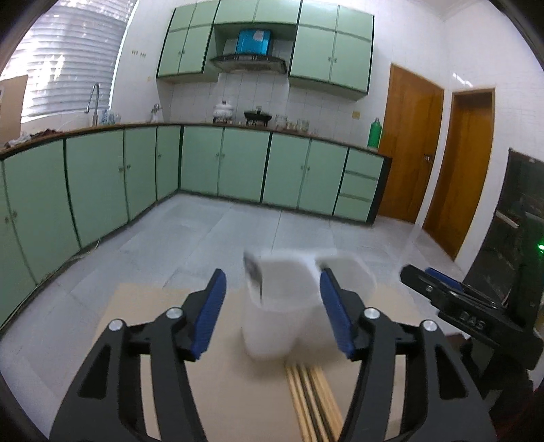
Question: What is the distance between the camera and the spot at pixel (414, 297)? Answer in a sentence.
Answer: The camera is 111 centimeters from the spot at pixel (414, 297).

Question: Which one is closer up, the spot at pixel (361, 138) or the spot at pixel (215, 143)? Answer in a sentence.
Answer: It looks like the spot at pixel (215, 143) is nearer.

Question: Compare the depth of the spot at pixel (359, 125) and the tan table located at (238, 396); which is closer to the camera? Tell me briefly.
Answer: The tan table located at (238, 396), it seems.

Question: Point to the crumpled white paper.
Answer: I'd need a view that shows the crumpled white paper, and this one doesn't.

